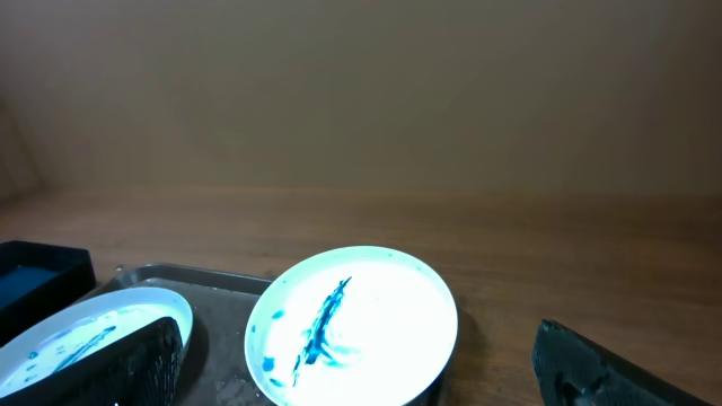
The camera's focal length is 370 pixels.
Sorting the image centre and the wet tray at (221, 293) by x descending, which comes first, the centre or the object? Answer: the centre
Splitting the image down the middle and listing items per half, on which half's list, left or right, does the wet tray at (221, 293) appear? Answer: left
